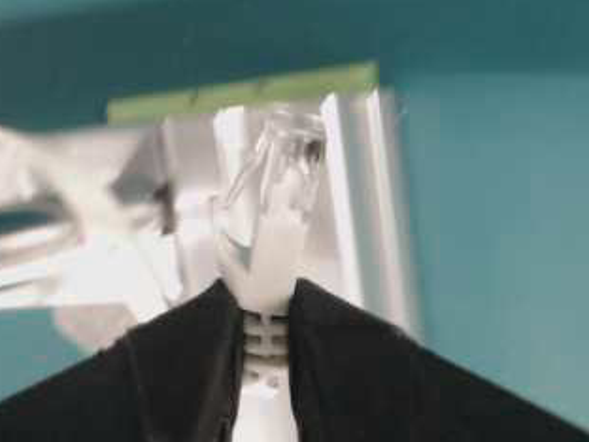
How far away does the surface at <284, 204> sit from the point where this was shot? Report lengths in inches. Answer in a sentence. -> The estimated depth of the surface at <284, 204> from the camera is 6.2 inches.
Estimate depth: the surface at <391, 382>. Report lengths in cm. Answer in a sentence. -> The distance between the lens and the surface at <391, 382> is 10.8 centimeters.
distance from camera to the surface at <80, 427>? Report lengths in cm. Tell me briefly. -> The surface at <80, 427> sits 9.4 centimeters from the camera.
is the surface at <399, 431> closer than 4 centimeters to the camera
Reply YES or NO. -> NO.
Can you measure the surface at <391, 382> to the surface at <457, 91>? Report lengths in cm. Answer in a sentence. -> The vector from the surface at <391, 382> to the surface at <457, 91> has a length of 10.6 centimeters.
